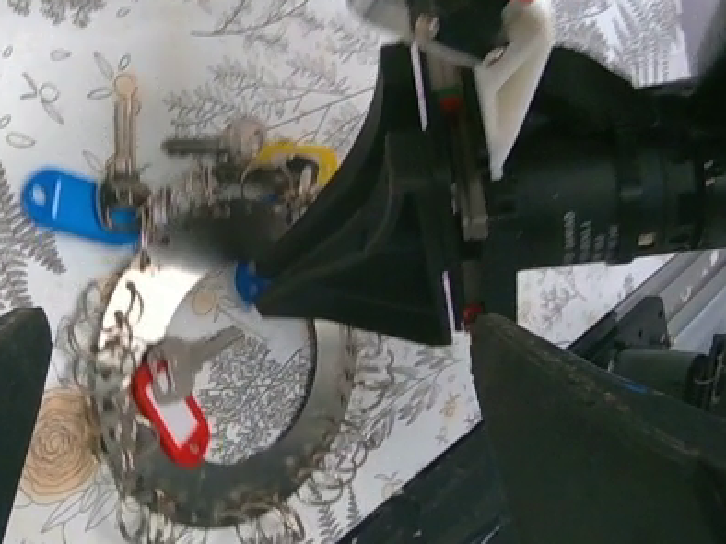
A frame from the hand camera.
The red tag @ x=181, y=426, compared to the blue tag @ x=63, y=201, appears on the right side in the image.
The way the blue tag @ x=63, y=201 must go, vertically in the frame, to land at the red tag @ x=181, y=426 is down.
